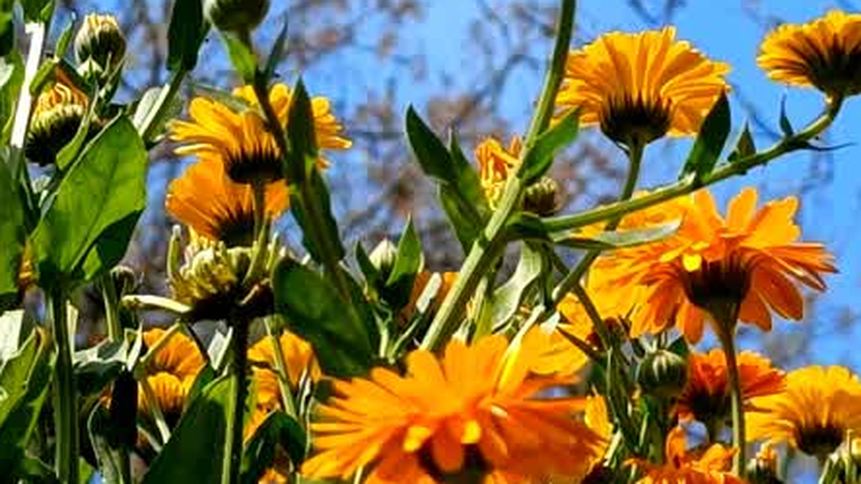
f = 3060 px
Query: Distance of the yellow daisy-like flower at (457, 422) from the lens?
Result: 63.7 centimeters
